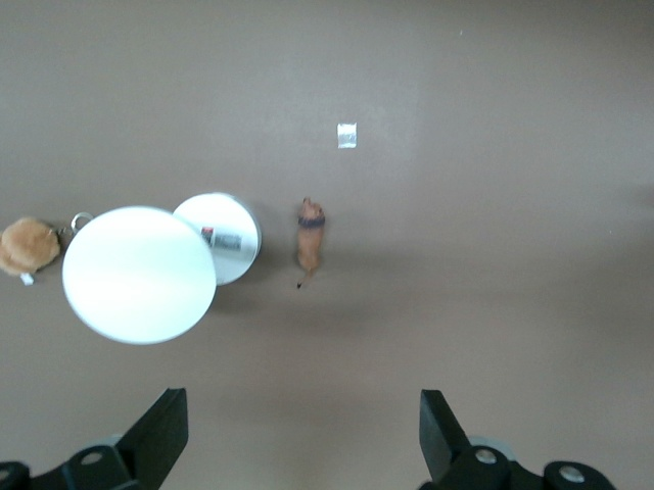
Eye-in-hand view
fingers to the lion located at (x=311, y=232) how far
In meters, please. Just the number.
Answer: 0.33
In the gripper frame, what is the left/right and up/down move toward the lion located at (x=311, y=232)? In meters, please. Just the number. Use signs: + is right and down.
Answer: -0.01, -0.06
